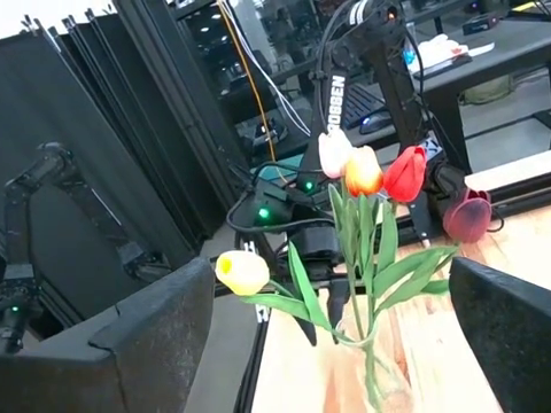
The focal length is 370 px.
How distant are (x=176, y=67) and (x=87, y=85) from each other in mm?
2089

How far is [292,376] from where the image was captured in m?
0.554

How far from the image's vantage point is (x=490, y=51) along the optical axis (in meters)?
1.016

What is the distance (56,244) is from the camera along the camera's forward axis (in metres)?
2.127

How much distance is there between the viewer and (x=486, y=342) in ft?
0.279

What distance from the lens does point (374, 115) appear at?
3.632ft

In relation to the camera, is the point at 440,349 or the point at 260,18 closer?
the point at 440,349

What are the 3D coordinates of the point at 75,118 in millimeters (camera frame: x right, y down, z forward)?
(-1160, -512, 2246)

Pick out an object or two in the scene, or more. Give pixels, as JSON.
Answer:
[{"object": "tulips", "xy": [365, 178]}]

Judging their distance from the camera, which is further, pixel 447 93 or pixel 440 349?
pixel 447 93

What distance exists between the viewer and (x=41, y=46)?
84.96 inches

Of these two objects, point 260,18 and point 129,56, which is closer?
point 129,56

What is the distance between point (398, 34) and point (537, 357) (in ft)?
1.777

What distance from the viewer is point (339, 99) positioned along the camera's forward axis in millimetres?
518

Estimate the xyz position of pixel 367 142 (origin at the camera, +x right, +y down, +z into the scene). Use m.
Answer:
(0.262, -0.179, 1.032)

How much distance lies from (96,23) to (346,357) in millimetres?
2612

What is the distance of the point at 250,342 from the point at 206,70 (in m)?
3.146

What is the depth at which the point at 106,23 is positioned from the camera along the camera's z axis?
8.097ft
